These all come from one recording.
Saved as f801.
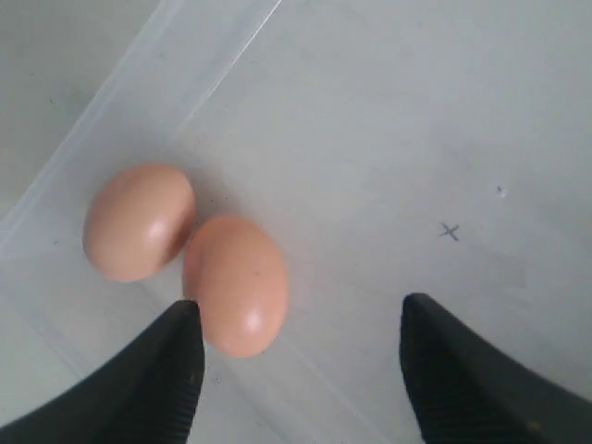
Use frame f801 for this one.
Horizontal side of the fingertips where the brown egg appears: left
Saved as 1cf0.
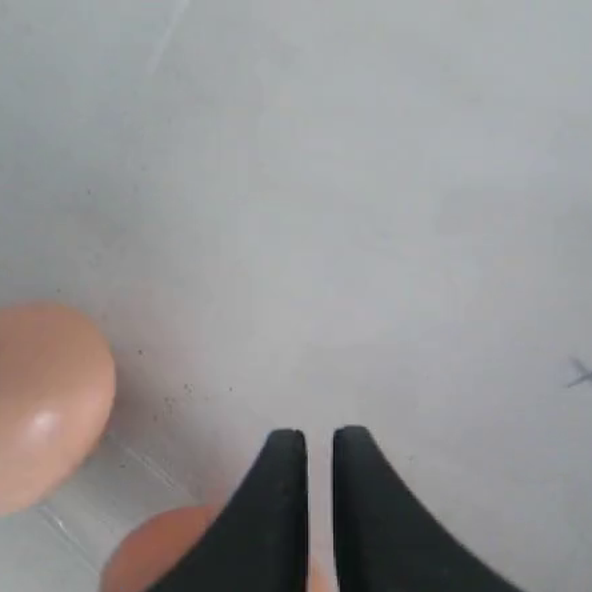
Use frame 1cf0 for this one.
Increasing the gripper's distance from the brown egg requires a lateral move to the right.
